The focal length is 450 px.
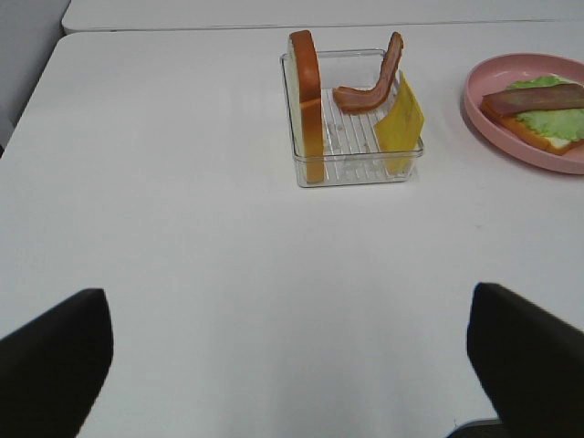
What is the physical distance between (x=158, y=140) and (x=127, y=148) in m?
0.035

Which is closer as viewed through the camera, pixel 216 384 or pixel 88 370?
pixel 88 370

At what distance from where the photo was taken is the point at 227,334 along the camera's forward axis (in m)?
0.377

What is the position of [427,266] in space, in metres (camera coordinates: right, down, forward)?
(0.128, 0.064, 0.423)

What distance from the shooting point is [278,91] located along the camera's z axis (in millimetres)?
595

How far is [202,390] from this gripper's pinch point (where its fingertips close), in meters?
0.263

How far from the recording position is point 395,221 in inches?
18.02

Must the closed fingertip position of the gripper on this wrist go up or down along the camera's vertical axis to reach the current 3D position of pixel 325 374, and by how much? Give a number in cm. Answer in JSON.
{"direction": "down", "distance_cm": 10.7}

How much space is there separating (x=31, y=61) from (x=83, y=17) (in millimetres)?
137

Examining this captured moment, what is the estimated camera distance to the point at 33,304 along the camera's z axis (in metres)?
0.392

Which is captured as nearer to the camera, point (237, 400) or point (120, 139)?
point (237, 400)

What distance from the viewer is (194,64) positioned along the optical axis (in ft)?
2.074

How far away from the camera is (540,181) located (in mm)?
496

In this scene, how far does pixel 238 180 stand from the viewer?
49.2cm

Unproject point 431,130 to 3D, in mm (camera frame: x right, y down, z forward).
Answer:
(171, -84, 550)

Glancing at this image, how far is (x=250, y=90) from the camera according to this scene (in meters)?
0.595

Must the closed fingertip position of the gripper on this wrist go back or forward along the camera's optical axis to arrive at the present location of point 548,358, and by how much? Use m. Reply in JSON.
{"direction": "back", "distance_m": 0.032}

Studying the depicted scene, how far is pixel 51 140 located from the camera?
0.527m

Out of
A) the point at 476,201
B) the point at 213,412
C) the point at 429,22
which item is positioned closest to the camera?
the point at 213,412

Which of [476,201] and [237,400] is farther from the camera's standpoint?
[476,201]

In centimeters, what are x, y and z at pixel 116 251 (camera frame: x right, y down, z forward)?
(-16.5, 5.0, 42.8)

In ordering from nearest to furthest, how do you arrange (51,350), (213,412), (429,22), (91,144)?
(51,350) → (213,412) → (91,144) → (429,22)

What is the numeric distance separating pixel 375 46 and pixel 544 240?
14.56 inches

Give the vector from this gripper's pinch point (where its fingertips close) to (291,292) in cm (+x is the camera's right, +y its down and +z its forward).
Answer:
(0.1, 5.2, 28.2)

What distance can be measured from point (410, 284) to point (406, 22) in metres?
0.472

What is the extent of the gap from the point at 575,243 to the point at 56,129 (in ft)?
1.894

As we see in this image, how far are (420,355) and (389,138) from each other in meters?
0.245
